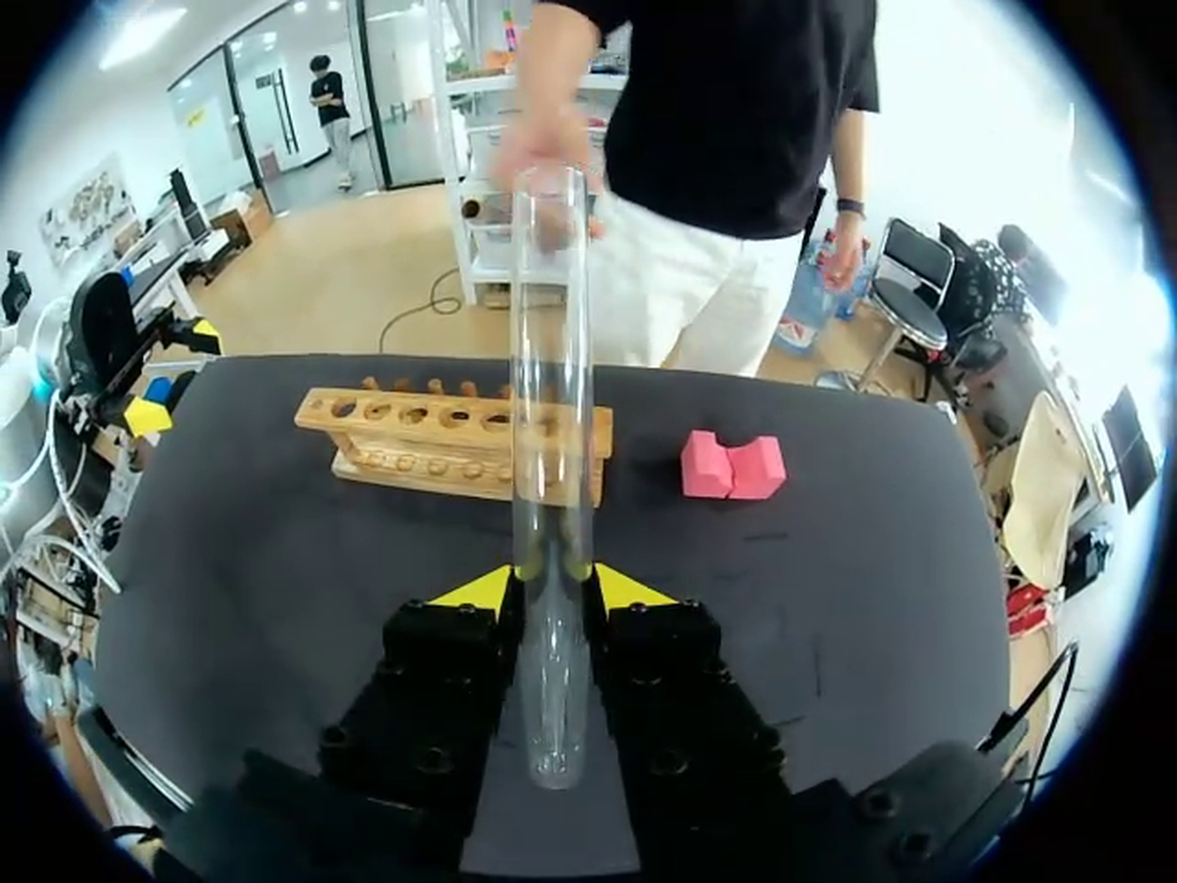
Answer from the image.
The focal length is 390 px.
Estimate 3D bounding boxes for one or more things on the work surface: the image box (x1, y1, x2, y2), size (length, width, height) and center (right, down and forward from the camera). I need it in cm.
- pink block: [680, 430, 732, 499], [4.1, 3.7, 3.9], [9.7, 2.4, 31.4] cm
- pink block: [726, 436, 787, 500], [4.2, 4.0, 4.1], [14.1, 2.7, 31.5] cm

